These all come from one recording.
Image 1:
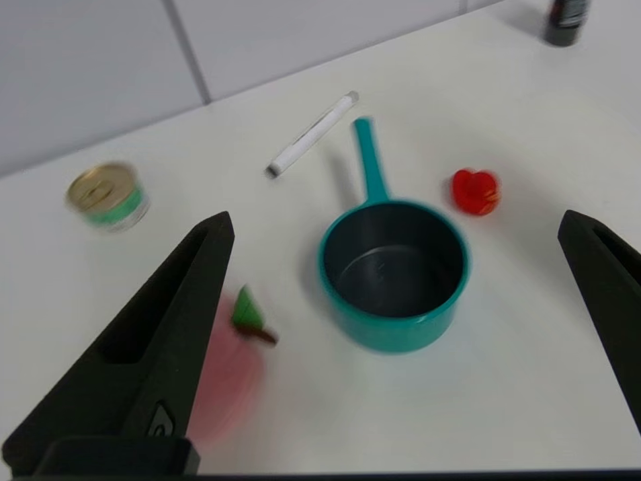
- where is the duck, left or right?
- right
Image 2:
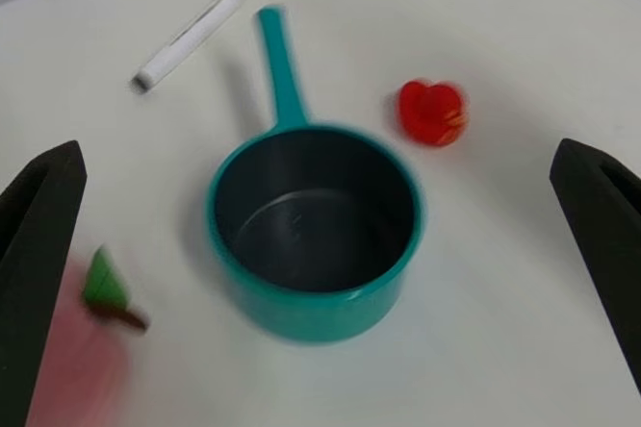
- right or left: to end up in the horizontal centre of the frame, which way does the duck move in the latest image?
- left
